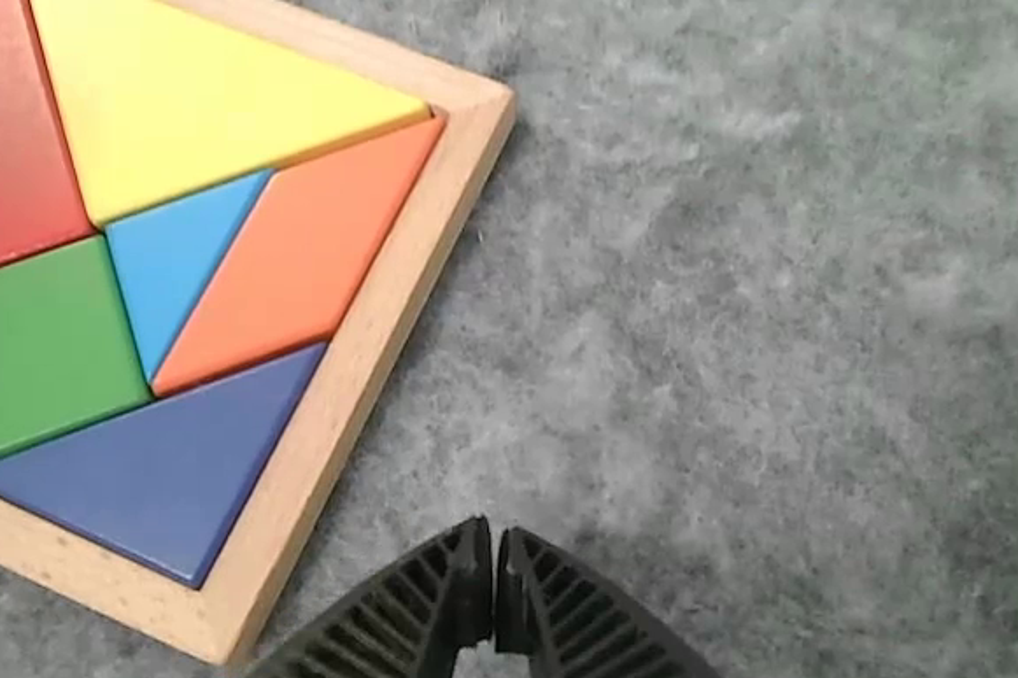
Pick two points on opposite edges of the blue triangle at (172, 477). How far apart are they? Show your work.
True size ≈ 3.1 cm
Endpoints: (147, 407), (207, 572)
Size in the image = sqrt((207 - 147)^2 + (572 - 407)^2) = 176 px
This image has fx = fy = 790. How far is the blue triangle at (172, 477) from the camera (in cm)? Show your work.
Depth = focal length * true size / size in the image = 790 * 3.1 / 176 = 13.9 cm
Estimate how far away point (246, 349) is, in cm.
14.3
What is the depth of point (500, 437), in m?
0.15
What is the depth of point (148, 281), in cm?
14.6
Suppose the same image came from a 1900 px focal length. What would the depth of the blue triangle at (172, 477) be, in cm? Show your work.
Depth = focal length * true size / size in the image = 1900 * 3.1 / 176 = 33.5 cm
